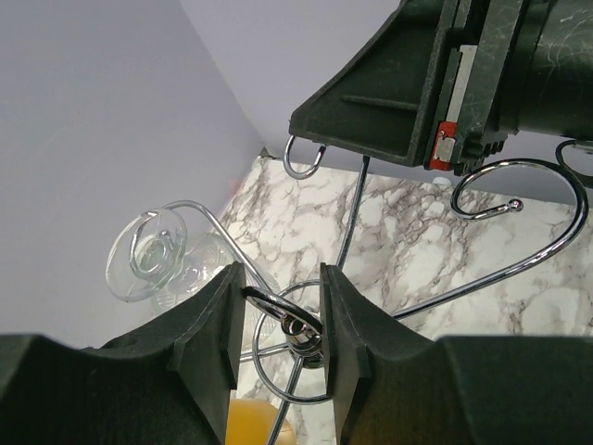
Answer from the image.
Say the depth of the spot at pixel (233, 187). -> 0.718 metres.
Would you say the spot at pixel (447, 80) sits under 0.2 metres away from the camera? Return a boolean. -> True
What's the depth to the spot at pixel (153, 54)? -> 0.522 metres.
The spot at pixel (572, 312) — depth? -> 0.411 metres.
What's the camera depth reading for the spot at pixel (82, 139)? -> 0.468 metres.
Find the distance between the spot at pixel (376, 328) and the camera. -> 0.082 metres.
